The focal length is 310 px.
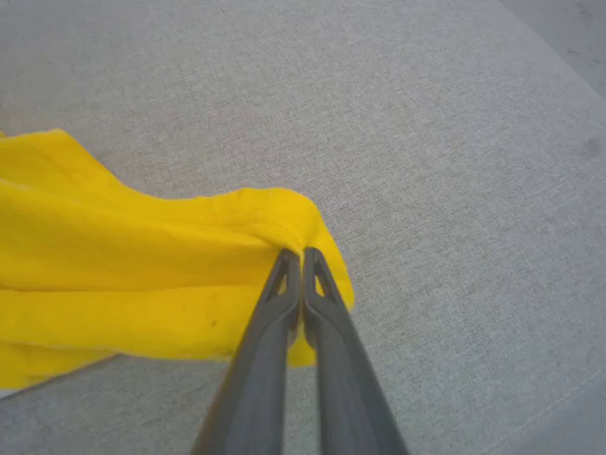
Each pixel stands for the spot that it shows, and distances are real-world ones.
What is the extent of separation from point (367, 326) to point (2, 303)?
0.169m

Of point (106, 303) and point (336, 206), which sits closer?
point (106, 303)

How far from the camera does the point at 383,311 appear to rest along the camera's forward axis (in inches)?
6.25

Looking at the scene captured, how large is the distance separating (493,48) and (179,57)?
0.778ft

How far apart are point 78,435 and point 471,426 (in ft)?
0.577

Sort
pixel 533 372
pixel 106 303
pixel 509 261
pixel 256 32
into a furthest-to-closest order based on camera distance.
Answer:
pixel 256 32 > pixel 509 261 > pixel 533 372 > pixel 106 303

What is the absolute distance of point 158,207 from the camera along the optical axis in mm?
162

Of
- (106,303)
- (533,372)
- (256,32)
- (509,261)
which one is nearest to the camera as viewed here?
(106,303)

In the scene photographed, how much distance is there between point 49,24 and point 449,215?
0.331 m

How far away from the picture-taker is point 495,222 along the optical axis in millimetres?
181

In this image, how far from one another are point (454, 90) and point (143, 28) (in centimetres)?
23.5

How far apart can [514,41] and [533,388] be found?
0.827 ft

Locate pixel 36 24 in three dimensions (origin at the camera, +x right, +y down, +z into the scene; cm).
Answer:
(-21.6, -16.5, 23.1)

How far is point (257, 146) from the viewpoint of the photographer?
187mm

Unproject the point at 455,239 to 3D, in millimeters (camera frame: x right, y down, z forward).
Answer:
(85, 7, 175)

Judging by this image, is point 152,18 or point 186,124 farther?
point 152,18

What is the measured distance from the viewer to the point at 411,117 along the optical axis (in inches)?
8.10

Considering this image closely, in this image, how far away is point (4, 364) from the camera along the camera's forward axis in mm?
129

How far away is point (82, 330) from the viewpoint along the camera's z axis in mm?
121

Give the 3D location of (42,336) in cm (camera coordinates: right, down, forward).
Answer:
(-10.9, 4.6, 12.2)

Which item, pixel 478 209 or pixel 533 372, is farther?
pixel 478 209

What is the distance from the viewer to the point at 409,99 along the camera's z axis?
0.212 meters

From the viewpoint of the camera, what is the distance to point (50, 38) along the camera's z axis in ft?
0.728
